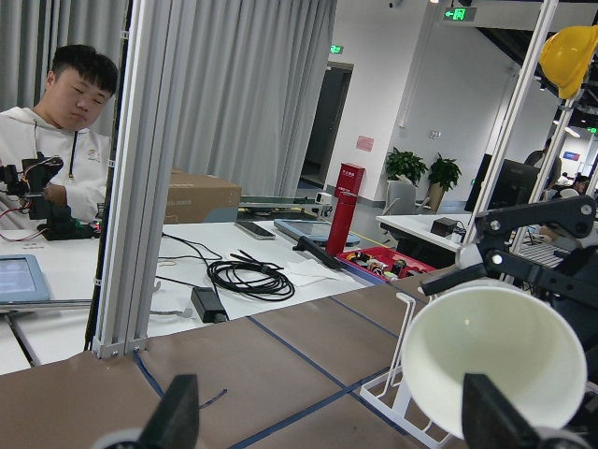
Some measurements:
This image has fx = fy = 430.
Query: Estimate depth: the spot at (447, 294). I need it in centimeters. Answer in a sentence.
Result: The camera sees the spot at (447, 294) at a depth of 22.8 cm.
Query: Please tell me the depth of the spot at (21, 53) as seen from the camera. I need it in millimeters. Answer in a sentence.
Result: The spot at (21, 53) has a depth from the camera of 2838 mm.
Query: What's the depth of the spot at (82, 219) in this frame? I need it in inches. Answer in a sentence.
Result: The depth of the spot at (82, 219) is 55.0 in.
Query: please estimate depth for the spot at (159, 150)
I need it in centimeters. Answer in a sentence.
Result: In this image, the depth of the spot at (159, 150) is roughly 53.0 cm.
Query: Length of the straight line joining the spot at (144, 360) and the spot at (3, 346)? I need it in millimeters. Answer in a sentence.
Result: Measured in 3D, the distance from the spot at (144, 360) to the spot at (3, 346) is 258 mm.
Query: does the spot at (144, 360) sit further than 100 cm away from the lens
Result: Nope.
